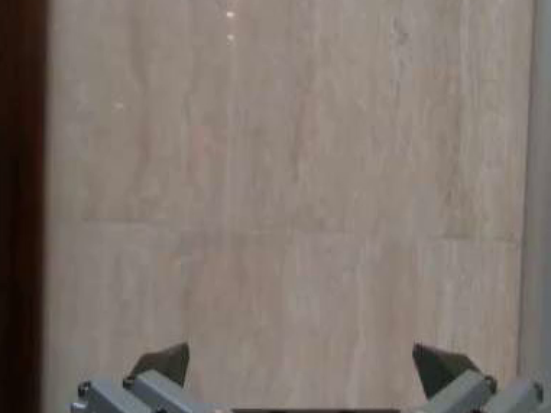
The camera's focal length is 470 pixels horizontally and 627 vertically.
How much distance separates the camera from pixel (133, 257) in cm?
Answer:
Approximately 47.4cm.
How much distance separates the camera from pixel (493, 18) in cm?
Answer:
Approximately 48.7cm.
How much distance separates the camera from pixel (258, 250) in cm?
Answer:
Approximately 48.0cm.
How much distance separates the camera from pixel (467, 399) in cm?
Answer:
Approximately 14.4cm.
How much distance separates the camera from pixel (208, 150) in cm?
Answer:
Approximately 47.5cm.
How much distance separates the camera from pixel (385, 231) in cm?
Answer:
Approximately 48.6cm.
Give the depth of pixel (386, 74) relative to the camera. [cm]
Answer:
Approximately 48.2cm.
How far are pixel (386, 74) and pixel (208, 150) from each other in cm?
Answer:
Approximately 19.2cm.
